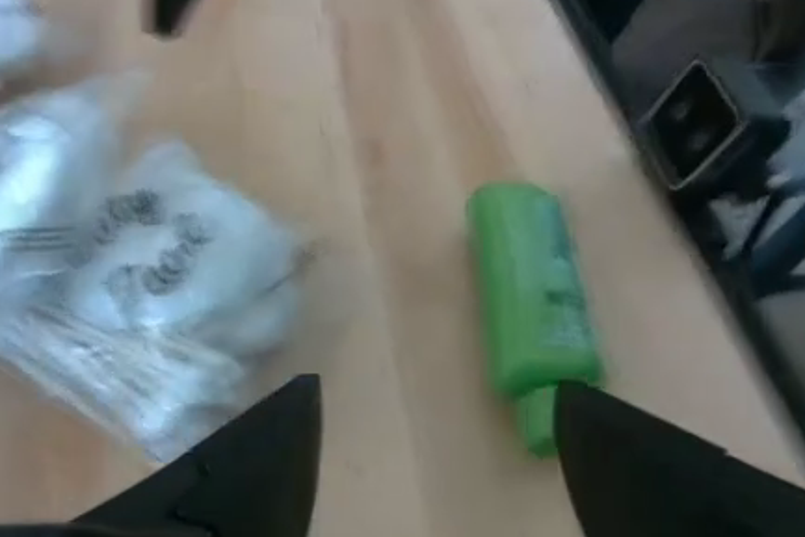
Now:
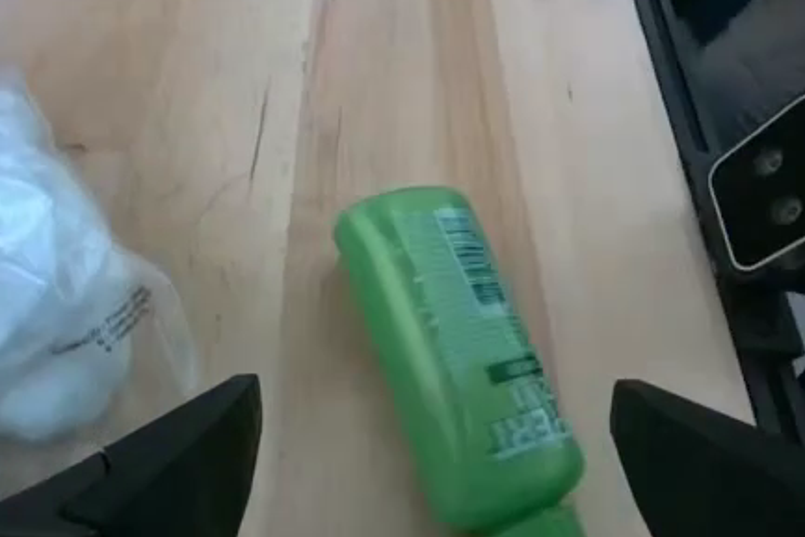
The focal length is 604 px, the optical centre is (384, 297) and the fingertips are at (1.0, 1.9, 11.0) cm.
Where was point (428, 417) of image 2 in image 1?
[505, 326]
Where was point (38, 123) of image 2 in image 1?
[198, 159]
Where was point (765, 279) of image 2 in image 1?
[693, 192]
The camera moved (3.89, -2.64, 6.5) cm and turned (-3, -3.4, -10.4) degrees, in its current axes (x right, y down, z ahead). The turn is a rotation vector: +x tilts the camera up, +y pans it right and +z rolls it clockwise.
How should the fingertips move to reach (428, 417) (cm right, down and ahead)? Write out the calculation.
Match in image 1: (505, 326)
Lens distortion: small
Corrected for the turn = (505, 326) rotated by (3, 3.4, 10.4) degrees = (538, 320)
Shift in x = 538 - 428 = 110 px
Pixels from centre = 538 - 384 = 154 px
Depth = (focal length * move right - pixels from centre * move ahead) / shift = (604 * 3.89 - 154 * 6.5) / 110 = (2349.56 - 1001) / 110 = 1348.56 / 110 = 12.3 cm
Right of the camera = (x - centre x) * depth / focal length = (428 - 384) * 12.3 / 604 = 0.9 cm
Down from the camera = (y - centre y) * depth / focal length = (417 - 297) * 12.3 / 604 = 2.4 cm
From the fingertips = (right, down, depth) - fingertips = (0.9, 2.4, 12.3) - (1.0, 1.9, 11.0) = (-0.1, 0.5, 1.3) cm
Is that point where the fingertips would close? maybe
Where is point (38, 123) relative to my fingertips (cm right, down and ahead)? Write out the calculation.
Match in image 1: (198, 159)
Lens distortion: small
Corrected for the turn = (198, 159) rotated by (3, 3.4, 10.4) degrees = (265, 100)
Shift in x = 265 - 38 = 227 px
Pixels from centre = 265 - 384 = -119 px
Depth = (focal length * move right - pixels from centre * move ahead) / shift = (604 * 3.89 - (-119) * 6.5) / 227 = (2349.56 - (-773.5)) / 227 = 3123.06 / 227 = 13.8 cm
Right of the camera = (x - centre x) * depth / focal length = (38 - 384) * 13.8 / 604 = -7.9 cm
Down from the camera = (y - centre y) * depth / focal length = (123 - 297) * 13.8 / 604 = -4.0 cm
From the fingertips = (right, down, depth) - fingertips = (-7.9, -4.0, 13.8) - (1.0, 1.9, 11.0) = (-8.9, -5.9, 2.8) cm
Is that point where the fingertips would close? no
